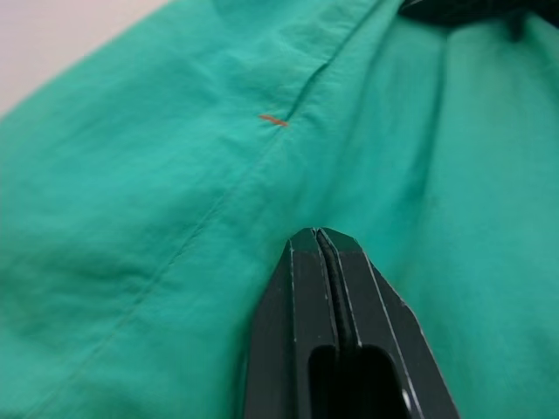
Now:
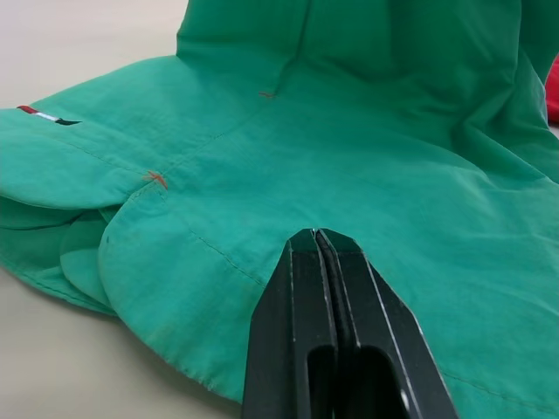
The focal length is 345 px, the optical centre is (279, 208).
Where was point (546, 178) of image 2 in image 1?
out of view
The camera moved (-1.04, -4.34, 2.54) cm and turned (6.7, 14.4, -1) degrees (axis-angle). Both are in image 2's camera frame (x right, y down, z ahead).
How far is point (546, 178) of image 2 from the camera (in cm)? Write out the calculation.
In image 1: out of view, so can't triangulate
Estimated depth ≈ 17.9 cm
